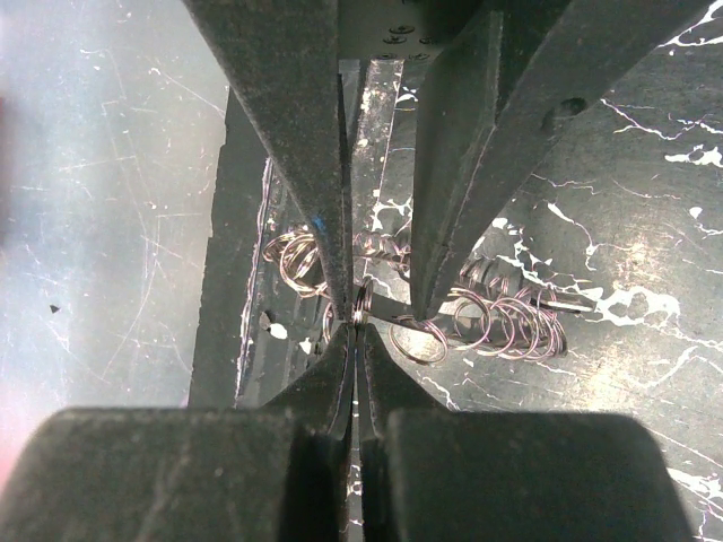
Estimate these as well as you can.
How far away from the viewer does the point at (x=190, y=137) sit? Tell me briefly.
The depth of the point at (x=190, y=137) is 40.0 centimetres.
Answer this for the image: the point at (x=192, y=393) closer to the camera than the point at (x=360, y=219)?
No
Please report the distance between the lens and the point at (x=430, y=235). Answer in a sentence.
The camera's distance to the point at (x=430, y=235) comes out to 11.9 centimetres.
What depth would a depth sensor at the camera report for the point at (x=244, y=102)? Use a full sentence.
The camera is separated from the point at (x=244, y=102) by 7.3 centimetres.
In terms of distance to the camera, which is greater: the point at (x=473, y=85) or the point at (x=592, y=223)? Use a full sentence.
Ranking the point at (x=473, y=85) and the point at (x=592, y=223) by depth, the farther comes out as the point at (x=592, y=223).
